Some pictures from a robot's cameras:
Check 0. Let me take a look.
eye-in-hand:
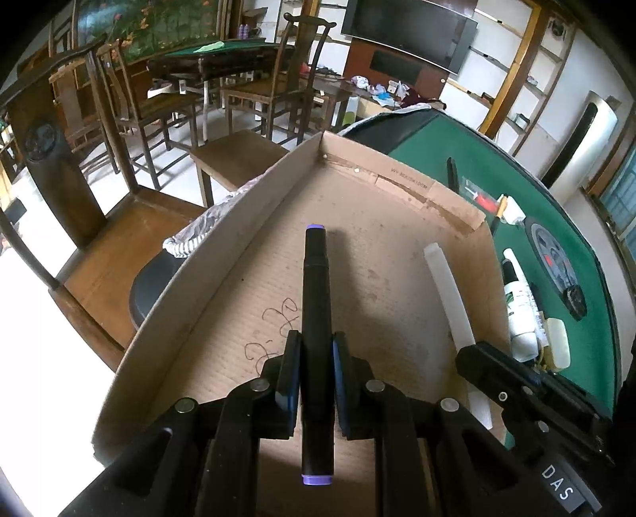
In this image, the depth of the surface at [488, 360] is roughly 101mm.
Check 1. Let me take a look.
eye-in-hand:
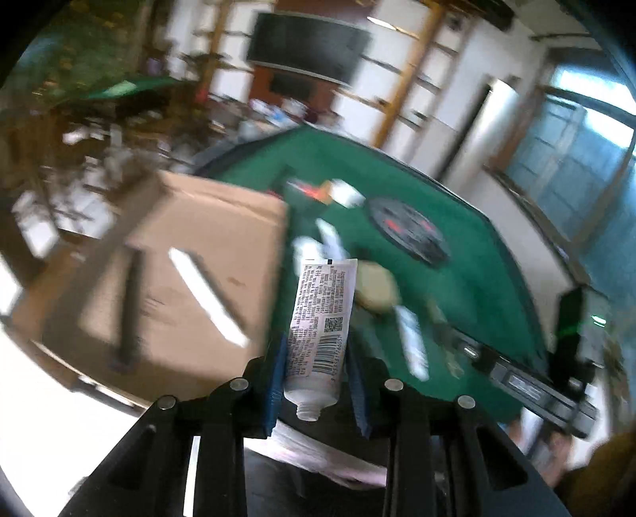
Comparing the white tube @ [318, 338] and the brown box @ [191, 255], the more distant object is the brown box.
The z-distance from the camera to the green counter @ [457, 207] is 750mm.
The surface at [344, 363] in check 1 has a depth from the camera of 108mm.
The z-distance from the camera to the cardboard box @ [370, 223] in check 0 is 207mm.
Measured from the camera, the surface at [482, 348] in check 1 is 163mm away.
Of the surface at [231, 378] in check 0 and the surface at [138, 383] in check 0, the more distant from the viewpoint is the surface at [231, 378] in check 0.
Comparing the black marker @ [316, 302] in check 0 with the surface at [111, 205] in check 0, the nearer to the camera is the black marker @ [316, 302] in check 0.
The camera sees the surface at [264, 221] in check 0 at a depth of 173mm.
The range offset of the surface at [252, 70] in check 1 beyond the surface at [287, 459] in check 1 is 1804mm.
